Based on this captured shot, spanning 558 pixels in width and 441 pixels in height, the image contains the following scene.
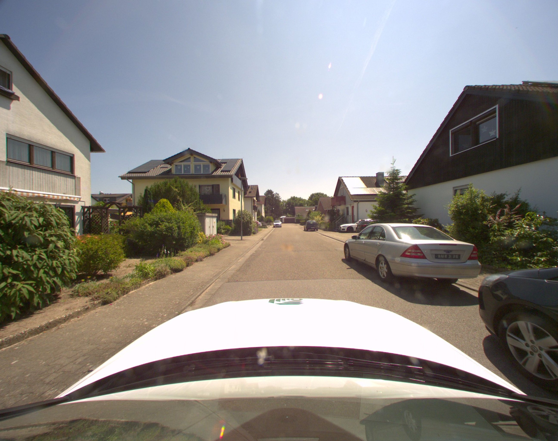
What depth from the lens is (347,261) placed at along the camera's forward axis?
24.8 ft

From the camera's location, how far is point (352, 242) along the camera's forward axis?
7.23 metres

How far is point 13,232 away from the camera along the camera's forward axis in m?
3.04

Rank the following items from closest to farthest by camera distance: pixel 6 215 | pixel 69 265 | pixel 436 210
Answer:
pixel 6 215 → pixel 69 265 → pixel 436 210

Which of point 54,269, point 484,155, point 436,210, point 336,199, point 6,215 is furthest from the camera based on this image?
point 336,199

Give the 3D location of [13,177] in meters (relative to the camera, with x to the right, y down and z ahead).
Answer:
(-10.99, -1.68, 8.53)

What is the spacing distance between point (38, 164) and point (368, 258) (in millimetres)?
14993

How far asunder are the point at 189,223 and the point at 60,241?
5726mm

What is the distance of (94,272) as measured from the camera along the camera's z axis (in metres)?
5.22

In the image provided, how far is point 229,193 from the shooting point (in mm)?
24527

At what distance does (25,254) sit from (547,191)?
13040mm

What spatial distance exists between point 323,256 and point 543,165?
7.81 metres

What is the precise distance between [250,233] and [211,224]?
4.29 metres

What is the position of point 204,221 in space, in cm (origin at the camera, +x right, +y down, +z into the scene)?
(-634, 15, 1689)

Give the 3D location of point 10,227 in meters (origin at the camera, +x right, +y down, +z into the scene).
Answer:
(-3.94, 0.11, 3.01)

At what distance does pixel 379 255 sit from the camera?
17.8 feet

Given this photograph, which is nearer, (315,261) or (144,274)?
(144,274)

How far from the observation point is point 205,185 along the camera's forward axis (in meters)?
24.7

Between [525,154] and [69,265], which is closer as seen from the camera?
[69,265]

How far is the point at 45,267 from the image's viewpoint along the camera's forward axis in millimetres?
3314

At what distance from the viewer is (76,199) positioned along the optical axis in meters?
10.9

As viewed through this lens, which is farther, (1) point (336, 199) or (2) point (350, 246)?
(1) point (336, 199)

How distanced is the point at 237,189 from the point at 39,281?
2622 centimetres
